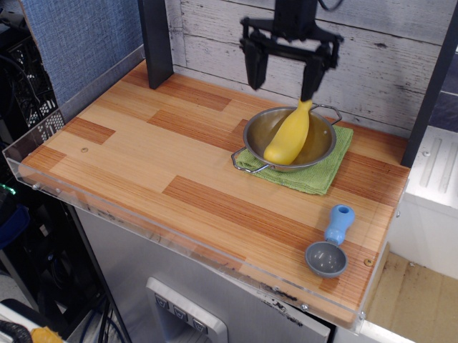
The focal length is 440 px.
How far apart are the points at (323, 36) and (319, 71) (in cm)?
3.2
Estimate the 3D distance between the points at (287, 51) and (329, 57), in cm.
4.1
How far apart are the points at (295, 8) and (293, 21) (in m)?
0.012
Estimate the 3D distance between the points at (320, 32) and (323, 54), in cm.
2.2
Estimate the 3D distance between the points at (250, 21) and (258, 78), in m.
0.058
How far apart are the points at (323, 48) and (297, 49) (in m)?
0.026
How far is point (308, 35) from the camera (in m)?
0.404
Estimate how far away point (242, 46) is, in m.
0.442
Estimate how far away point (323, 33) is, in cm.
40.8
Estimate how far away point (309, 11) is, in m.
0.404
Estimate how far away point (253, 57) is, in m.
0.432
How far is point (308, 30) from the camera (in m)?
0.412
